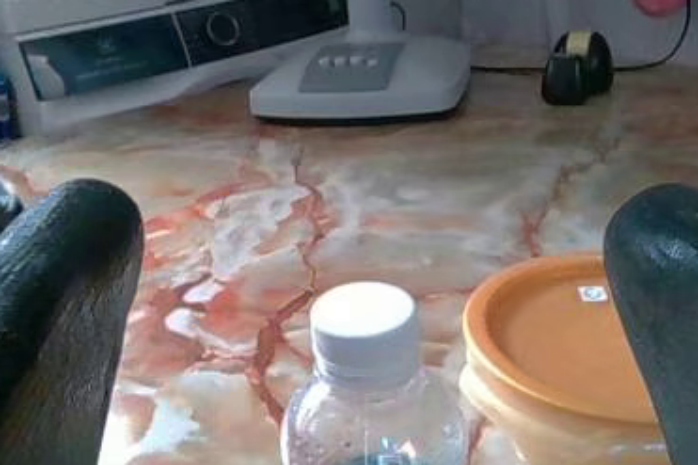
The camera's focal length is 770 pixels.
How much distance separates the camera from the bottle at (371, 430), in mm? About 206 mm from the camera.
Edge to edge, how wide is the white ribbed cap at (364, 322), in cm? 2.9 cm or so.
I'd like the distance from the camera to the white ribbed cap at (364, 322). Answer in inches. That's 7.9 in.
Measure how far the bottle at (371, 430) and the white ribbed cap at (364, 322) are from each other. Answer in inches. About 1.2 in apart.
